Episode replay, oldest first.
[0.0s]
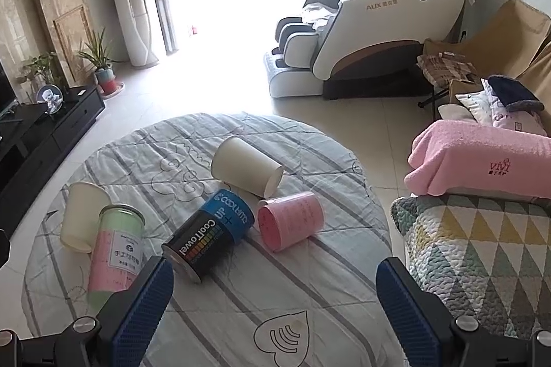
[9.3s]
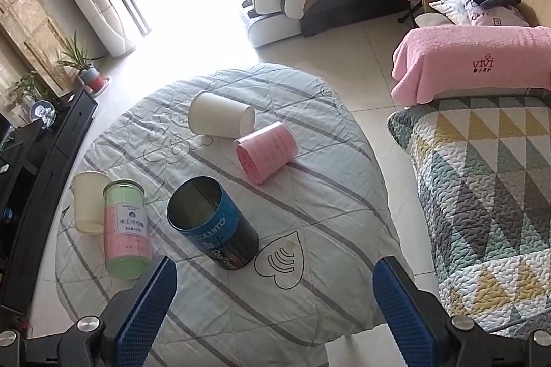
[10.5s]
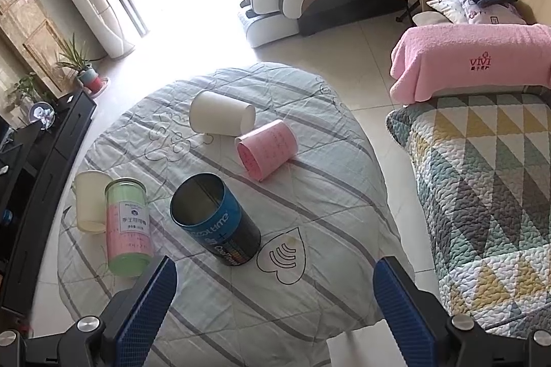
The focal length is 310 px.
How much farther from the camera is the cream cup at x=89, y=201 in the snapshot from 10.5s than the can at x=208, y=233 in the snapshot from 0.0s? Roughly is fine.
9cm
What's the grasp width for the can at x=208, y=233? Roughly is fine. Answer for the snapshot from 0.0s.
6cm
